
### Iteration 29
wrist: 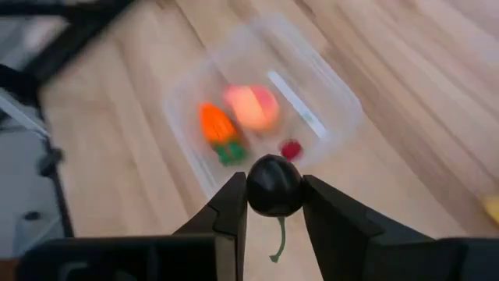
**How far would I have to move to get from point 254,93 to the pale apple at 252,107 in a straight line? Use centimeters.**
around 1.6cm

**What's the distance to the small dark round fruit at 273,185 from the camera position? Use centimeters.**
around 9.3cm

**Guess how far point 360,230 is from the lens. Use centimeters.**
around 6.2cm


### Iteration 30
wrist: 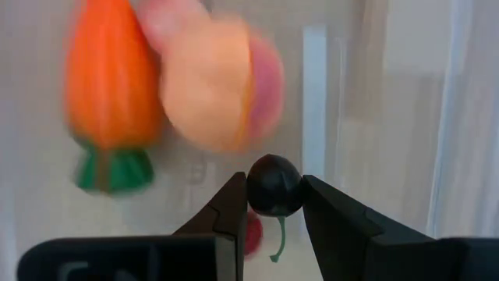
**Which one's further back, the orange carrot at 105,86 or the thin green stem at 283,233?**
the thin green stem

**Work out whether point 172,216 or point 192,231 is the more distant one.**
point 172,216

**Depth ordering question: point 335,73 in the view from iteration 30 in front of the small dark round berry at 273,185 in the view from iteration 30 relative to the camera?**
no

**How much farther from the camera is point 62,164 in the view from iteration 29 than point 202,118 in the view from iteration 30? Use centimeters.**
34.6cm

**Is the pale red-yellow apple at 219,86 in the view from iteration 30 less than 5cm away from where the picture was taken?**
no

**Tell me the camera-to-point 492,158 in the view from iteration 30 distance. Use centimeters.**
around 13.6cm

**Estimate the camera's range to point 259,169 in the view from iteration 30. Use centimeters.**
around 9.7cm

